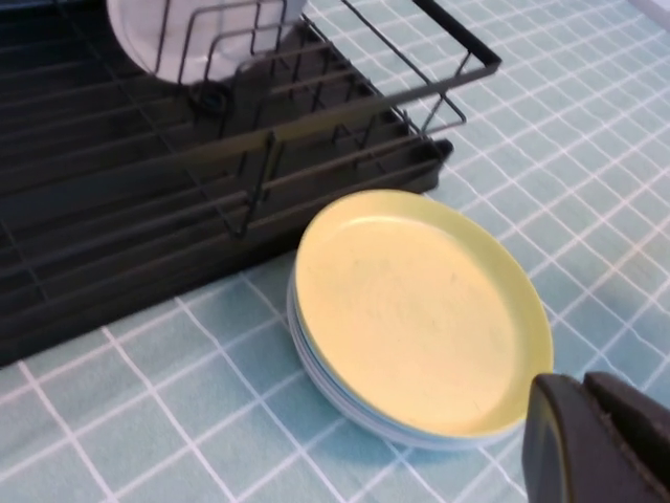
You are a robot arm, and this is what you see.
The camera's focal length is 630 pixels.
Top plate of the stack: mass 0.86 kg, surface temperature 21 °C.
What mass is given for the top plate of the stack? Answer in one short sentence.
Its mass is given as 0.86 kg.
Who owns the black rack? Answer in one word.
Unknown
Need to know if point (270, 352) is further from the camera than point (592, 135).
no
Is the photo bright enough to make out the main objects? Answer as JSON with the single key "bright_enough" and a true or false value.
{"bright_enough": true}
Is point (375, 484) set back farther from the camera than point (337, 263)?
no
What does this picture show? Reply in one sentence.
A stack of plates with a pale yellow one on top sits on a tiled surface beside a black dish rack, with dark gripper fingers at the lower right.
What's the camera depth reading for the light blue plate seen at (319, 378)? [centimetres] Leave out the unit.
36.6
